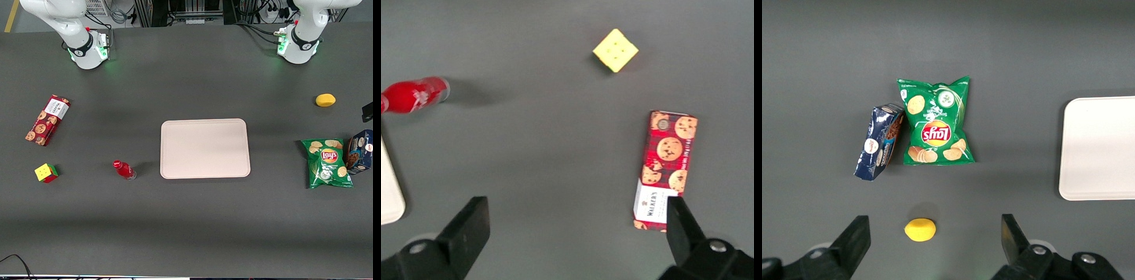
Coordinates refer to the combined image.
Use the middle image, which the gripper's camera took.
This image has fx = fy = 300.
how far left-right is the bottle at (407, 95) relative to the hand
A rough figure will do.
Probably 28cm to the left.
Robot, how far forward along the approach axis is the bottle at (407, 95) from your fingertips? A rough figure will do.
Looks like 32cm.
